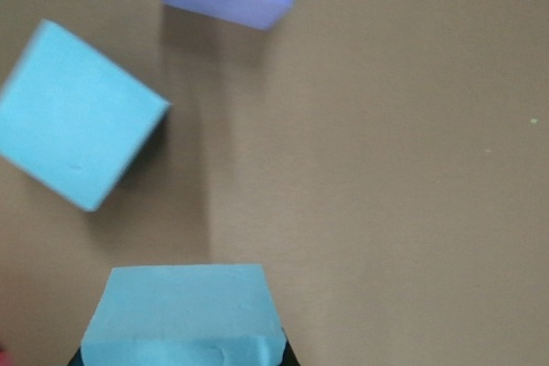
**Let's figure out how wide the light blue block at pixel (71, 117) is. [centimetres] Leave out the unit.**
6.1

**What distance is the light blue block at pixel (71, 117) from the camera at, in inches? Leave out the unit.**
7.3

